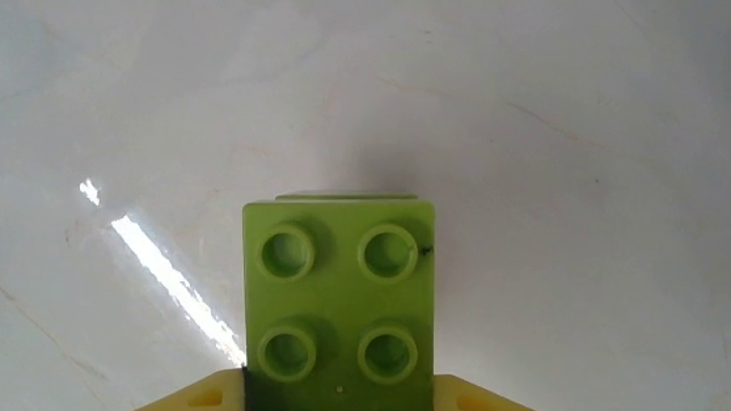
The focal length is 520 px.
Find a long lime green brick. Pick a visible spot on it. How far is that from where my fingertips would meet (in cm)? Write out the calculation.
Where the fingertips would meet: pixel (341, 402), depth ≈ 9.4 cm
Long lime green brick: pixel (338, 263), depth ≈ 8.0 cm
Forward = object depth - fingertip depth = 8.0 - 9.4 = -1.4 cm
Right of the fingertips ≈ -0.1 cm
Down from the fingertips ≈ -2.7 cm
Total distance = √(forward² + right² + down²) = √((-1.4)² + (-0.1)² + (-2.7)²) = 3.0 cm
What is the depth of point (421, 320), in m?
0.08
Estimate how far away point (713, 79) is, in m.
0.17
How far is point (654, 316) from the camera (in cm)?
18.3
